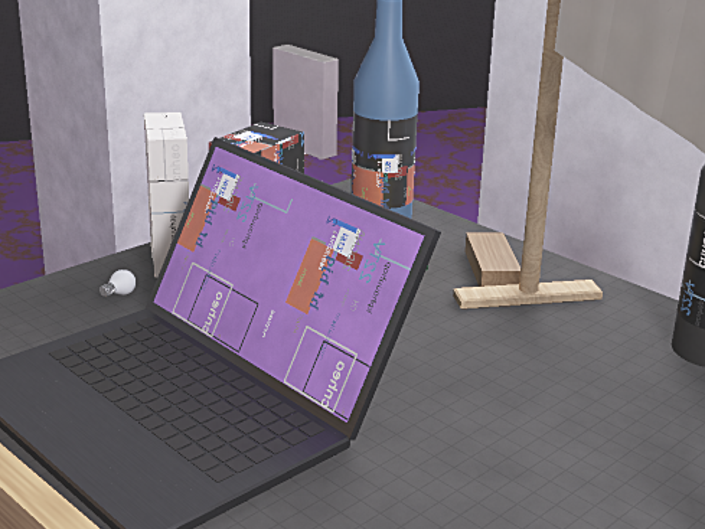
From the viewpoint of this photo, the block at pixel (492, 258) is 3.9 ft away.
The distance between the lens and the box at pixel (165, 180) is 3.8 ft.
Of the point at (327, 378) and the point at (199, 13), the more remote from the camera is the point at (199, 13).
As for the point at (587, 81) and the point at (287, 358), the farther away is the point at (587, 81).
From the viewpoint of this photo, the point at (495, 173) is 5.6 ft away.
